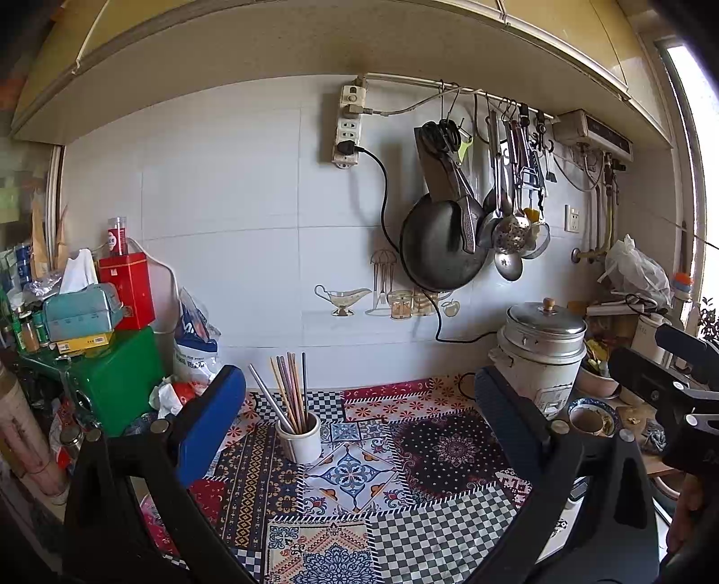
> Which one is closer to the lens, the spot at [202, 401] or the spot at [139, 194], in this image? Reply in plain English.
That would be the spot at [202, 401].
> Compared with the spot at [394, 282], is the spot at [252, 472] farther from the camera?
no
> Depth of the spot at [220, 319] from the viewer? Reply in plain English.
The camera is 63.5 cm from the spot at [220, 319].
> Need depth of the spot at [564, 147] from the camera. Reply in plain English.
Looks like 62.1 cm.
> Along the viewing direction, how far away is the spot at [407, 263]? Reply in plain English.
It's 59.6 cm away.
